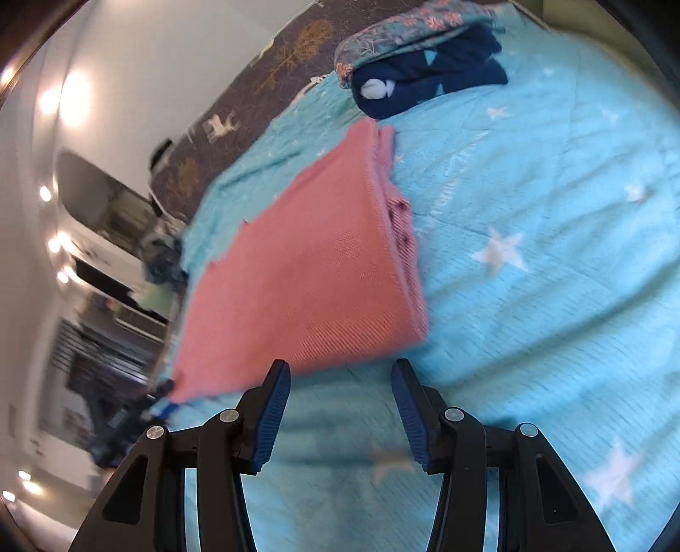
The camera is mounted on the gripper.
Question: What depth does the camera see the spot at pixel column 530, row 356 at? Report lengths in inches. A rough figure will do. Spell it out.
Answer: Three inches.

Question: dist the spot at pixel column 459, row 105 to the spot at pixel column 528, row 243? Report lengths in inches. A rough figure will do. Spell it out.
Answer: Seven inches.

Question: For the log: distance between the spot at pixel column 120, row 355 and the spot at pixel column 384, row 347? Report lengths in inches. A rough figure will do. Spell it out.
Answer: One hundred ninety-nine inches.

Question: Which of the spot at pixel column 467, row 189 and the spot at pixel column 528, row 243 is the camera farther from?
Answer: The spot at pixel column 467, row 189.

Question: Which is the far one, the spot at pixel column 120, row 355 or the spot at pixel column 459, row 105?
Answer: The spot at pixel column 120, row 355.

